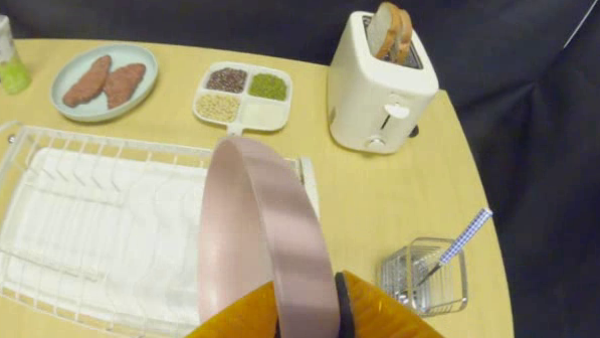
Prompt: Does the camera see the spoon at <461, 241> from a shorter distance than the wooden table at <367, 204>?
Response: Yes

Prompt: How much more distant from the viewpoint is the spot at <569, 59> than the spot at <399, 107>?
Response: The spot at <569, 59> sits 156 mm further back.

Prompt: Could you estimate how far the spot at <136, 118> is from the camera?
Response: It's about 488 mm away.

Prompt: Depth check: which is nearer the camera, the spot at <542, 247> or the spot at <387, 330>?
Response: The spot at <387, 330>, it seems.

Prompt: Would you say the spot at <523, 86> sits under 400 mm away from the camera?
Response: No

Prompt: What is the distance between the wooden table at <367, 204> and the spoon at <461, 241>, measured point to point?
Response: Best guess: 184 mm.

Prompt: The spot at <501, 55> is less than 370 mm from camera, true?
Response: No

